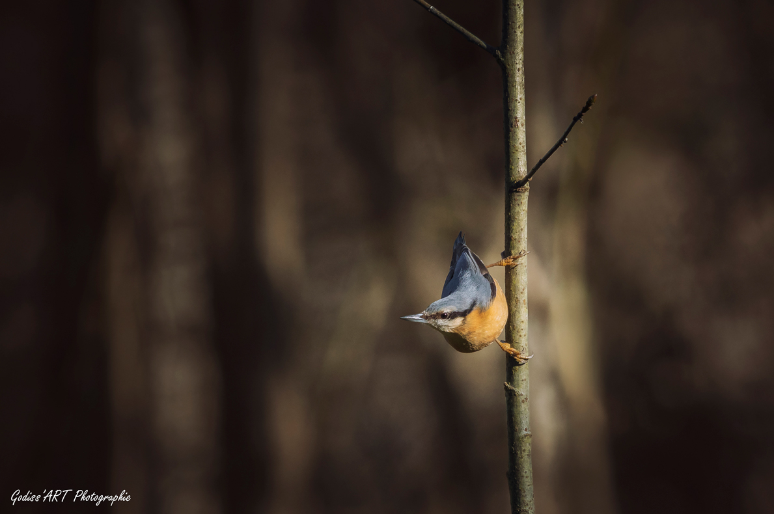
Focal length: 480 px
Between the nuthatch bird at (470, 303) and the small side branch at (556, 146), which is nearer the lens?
The closer one is the small side branch.
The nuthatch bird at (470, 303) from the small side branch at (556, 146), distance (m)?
Roughly 0.123 m in a straight line.
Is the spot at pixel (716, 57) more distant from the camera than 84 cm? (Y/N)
N
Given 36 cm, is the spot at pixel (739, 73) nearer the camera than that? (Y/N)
N
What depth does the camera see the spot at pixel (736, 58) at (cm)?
It's roughly 48.3 cm from the lens.
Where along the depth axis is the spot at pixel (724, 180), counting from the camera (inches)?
The camera is 19.5 in from the spot at pixel (724, 180).
